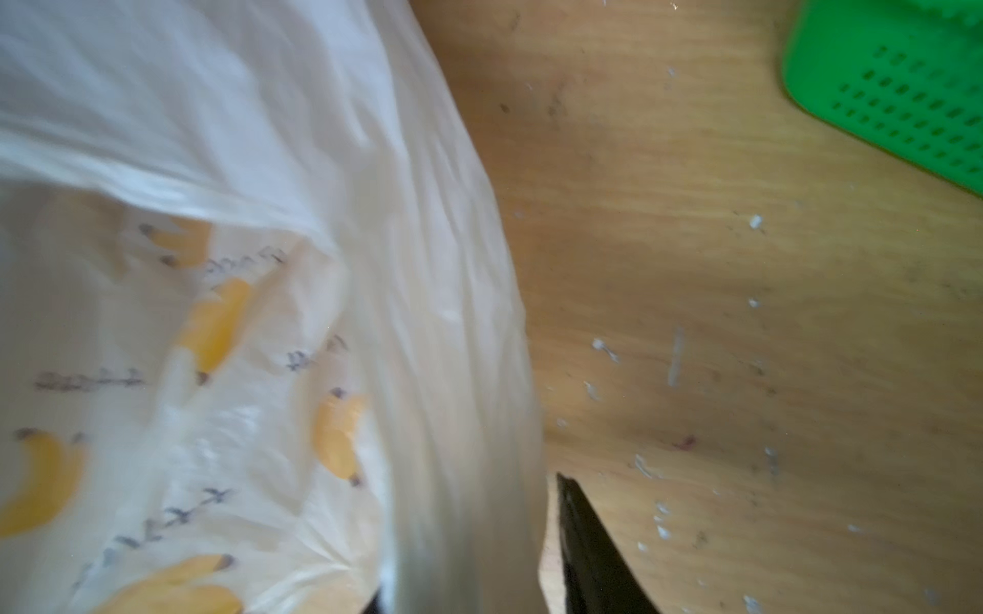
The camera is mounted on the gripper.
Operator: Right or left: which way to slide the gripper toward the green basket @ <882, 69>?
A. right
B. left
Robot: A. right
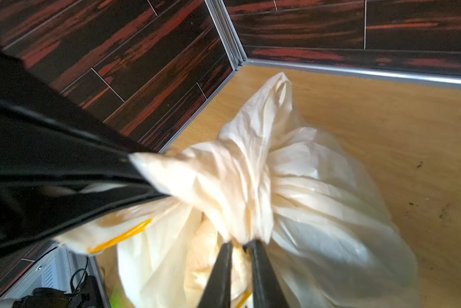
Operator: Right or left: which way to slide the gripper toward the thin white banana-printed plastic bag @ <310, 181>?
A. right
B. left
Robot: A. right
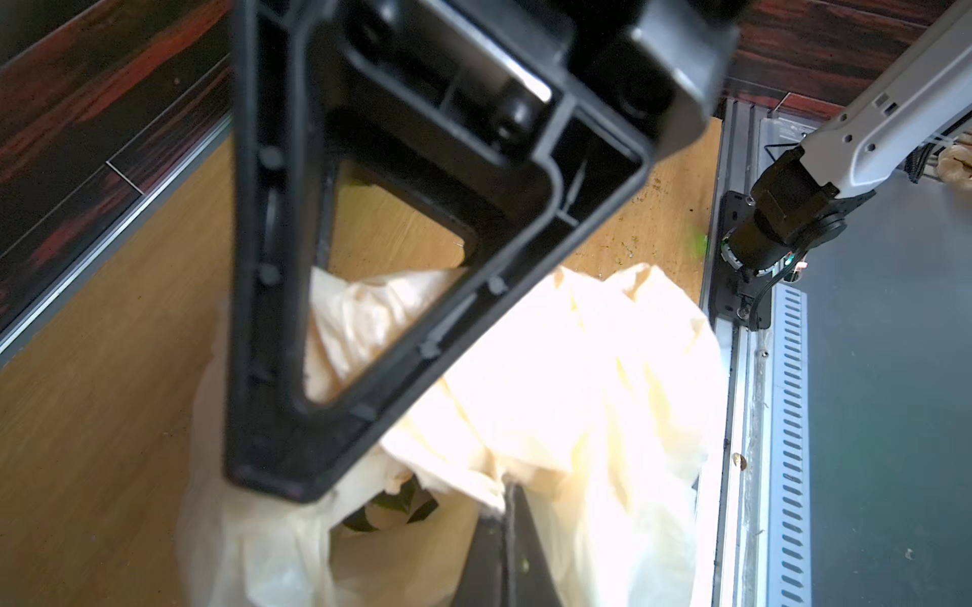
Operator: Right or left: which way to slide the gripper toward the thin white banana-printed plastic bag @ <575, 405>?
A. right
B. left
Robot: A. right
